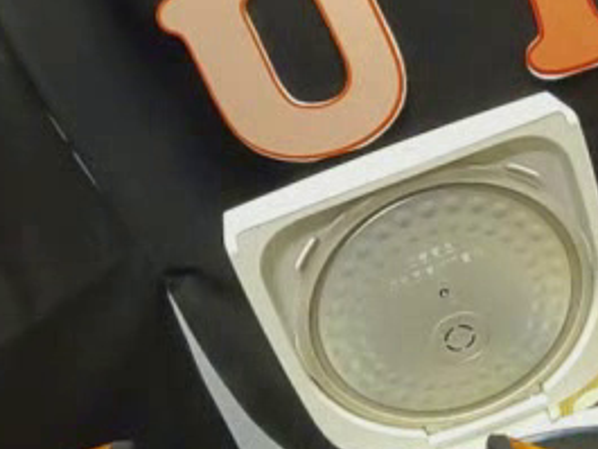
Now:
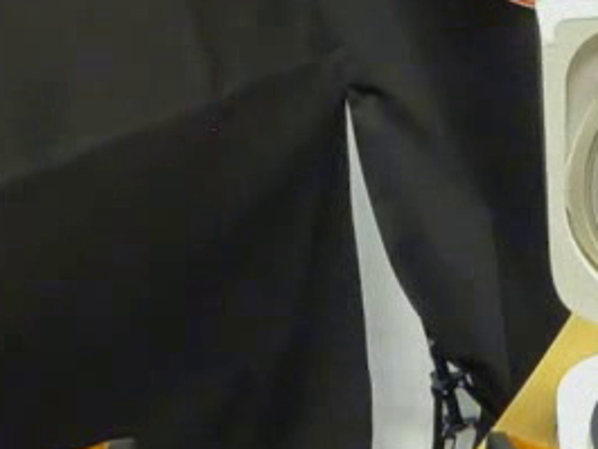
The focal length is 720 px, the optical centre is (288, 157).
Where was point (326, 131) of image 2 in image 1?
[152, 319]
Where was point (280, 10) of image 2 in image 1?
[74, 214]
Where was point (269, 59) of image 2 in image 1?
[75, 264]
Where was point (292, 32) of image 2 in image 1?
[91, 232]
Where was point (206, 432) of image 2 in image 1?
out of view
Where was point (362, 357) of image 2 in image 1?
out of view
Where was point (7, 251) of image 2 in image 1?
out of view
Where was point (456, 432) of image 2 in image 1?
out of view
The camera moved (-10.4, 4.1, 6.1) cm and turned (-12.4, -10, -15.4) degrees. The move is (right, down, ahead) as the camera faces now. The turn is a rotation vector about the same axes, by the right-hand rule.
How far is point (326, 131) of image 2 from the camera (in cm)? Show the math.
Match in image 1: (152, 319)
Lens distortion: too large to triangulate
Depth ≈ 101.6 cm
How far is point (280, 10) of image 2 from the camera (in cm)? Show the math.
Match in image 1: (74, 214)
Lens distortion: too large to triangulate
Depth ≈ 95.5 cm
